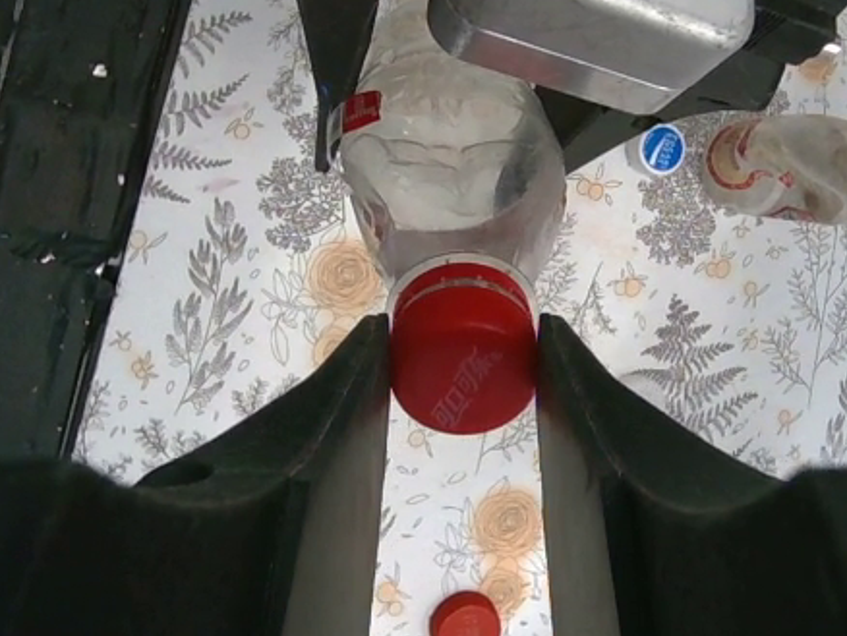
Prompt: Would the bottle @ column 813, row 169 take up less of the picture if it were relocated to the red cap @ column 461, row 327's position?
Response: no

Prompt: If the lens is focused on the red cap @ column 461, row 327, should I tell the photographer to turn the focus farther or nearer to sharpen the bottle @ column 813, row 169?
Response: farther

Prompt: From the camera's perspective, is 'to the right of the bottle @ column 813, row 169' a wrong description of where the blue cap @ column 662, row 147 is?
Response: yes

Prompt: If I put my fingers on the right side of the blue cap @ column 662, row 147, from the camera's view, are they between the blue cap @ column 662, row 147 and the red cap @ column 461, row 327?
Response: no

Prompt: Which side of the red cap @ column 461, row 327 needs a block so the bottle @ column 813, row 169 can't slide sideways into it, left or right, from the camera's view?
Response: right

